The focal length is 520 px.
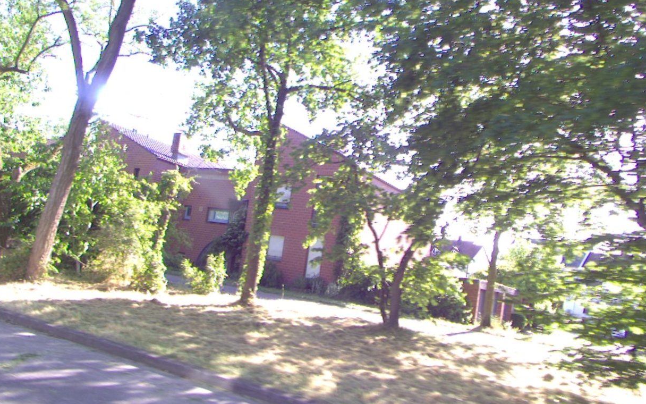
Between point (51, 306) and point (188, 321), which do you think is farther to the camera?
point (188, 321)

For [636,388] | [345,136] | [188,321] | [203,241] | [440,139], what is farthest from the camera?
[203,241]

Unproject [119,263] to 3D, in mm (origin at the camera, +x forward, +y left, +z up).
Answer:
(14093, 5477, -1603)

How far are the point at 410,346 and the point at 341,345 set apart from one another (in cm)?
208

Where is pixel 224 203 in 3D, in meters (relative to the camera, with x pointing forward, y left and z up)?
(30.76, 5.70, -0.09)

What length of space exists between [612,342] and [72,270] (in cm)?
1550

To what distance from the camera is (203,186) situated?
104 ft

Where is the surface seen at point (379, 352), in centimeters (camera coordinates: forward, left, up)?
(931, -102, -262)

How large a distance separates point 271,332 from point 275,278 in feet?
44.6

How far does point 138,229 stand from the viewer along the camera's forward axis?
45.5 ft

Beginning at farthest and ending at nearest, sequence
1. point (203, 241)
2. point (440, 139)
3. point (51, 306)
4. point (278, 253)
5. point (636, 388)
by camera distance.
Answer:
1. point (203, 241)
2. point (278, 253)
3. point (51, 306)
4. point (440, 139)
5. point (636, 388)

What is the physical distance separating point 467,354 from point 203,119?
40.5 feet

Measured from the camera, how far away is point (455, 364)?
9.62 metres

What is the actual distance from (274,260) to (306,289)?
2841mm

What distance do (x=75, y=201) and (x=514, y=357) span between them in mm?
11721

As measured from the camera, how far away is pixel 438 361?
9767mm

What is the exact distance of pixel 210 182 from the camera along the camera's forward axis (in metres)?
31.5

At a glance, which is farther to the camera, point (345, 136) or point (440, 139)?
point (345, 136)

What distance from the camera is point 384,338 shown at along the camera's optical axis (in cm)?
1125

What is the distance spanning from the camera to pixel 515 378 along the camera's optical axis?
9380 mm

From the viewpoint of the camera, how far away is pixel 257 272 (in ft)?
46.2

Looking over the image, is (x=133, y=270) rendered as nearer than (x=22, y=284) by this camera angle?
No

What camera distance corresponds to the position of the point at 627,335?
7.63 m
